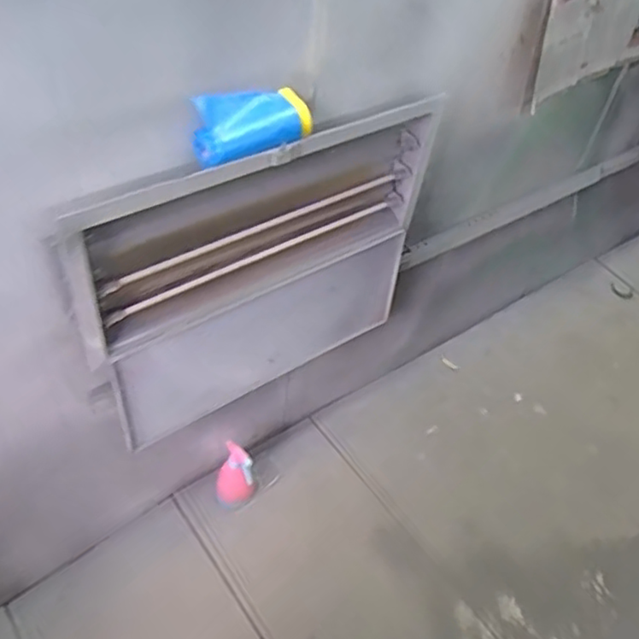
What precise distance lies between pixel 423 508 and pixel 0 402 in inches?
37.84

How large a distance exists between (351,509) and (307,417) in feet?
0.918

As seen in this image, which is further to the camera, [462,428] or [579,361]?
[579,361]

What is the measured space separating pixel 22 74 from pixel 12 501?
798 mm

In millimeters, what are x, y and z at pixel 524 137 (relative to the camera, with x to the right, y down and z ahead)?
(447, -396, 1406)

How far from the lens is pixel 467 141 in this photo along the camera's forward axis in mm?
1324

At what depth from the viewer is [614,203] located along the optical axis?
6.679 ft

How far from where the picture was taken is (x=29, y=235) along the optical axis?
89.7cm

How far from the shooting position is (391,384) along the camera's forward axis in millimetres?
1755

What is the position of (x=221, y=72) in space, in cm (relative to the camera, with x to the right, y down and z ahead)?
(-13.8, -34.8, 90.7)

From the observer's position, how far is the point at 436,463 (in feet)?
5.315

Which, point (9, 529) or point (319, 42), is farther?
point (9, 529)

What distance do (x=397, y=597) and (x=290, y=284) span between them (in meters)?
0.716

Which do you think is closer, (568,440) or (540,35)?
(540,35)

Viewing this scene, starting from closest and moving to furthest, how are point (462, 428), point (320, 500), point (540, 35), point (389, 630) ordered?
point (540, 35)
point (389, 630)
point (320, 500)
point (462, 428)

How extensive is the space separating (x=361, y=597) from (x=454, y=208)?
0.873 meters

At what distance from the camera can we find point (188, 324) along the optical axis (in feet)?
3.632

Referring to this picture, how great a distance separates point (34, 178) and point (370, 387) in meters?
1.100

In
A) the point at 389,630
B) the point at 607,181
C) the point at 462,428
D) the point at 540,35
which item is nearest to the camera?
the point at 540,35

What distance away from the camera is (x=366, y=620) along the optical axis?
1334mm

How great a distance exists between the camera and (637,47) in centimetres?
145.7

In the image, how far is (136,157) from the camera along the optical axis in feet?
3.043

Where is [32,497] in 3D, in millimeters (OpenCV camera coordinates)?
(-547, 340, 1230)
